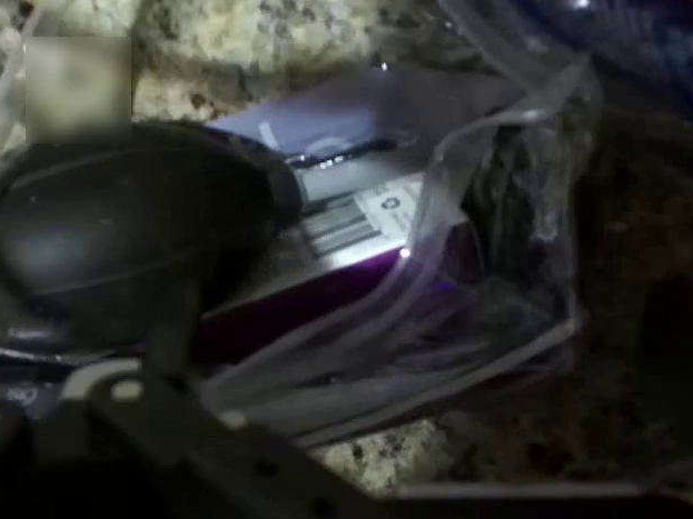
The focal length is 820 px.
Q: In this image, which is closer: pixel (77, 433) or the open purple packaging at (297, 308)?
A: Pixel (77, 433)
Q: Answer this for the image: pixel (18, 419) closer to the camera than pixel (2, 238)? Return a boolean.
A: True
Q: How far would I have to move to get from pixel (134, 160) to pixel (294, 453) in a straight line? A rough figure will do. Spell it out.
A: Three inches
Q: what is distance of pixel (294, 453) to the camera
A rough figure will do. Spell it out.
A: Four inches
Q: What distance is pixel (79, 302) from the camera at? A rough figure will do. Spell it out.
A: Six inches
